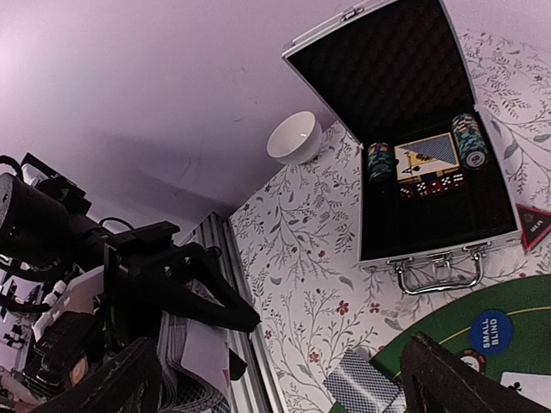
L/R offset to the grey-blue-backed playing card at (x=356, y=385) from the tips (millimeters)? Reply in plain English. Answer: To line the gripper up with the grey-blue-backed playing card at (x=356, y=385), it needs to move 92 millimeters to the right.
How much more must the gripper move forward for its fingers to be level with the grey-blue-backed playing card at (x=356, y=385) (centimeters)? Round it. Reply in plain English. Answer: Along the gripper's pointing direction, the grey-blue-backed playing card at (x=356, y=385) lies ahead of the fingertips by 11 centimeters.
